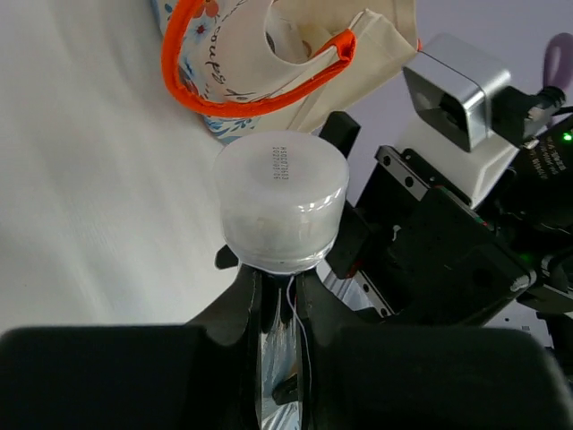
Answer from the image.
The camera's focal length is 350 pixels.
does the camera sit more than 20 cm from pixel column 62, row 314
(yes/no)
yes
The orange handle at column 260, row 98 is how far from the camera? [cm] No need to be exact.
33
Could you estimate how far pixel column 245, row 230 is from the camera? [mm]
114
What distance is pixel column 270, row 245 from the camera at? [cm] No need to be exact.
11
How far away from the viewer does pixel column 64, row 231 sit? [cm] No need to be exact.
27
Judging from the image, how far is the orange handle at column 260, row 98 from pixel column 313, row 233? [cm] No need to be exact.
25
